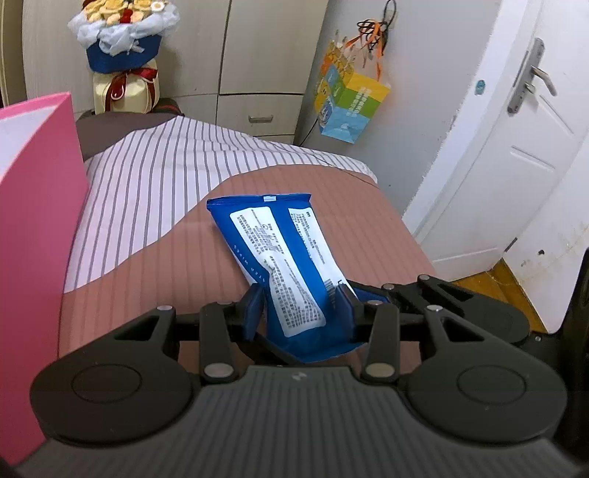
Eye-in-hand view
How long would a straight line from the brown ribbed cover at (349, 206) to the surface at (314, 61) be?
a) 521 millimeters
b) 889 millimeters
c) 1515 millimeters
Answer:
b
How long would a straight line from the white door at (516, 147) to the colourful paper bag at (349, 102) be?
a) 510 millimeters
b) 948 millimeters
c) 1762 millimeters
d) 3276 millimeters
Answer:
a
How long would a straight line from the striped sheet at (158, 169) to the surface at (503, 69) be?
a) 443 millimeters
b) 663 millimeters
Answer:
b
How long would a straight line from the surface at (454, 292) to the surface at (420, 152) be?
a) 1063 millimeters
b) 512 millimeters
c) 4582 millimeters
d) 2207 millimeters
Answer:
b
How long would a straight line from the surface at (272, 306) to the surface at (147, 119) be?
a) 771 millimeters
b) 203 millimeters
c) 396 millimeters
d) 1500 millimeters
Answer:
c
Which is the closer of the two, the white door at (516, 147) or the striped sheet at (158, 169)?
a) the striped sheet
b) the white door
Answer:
a
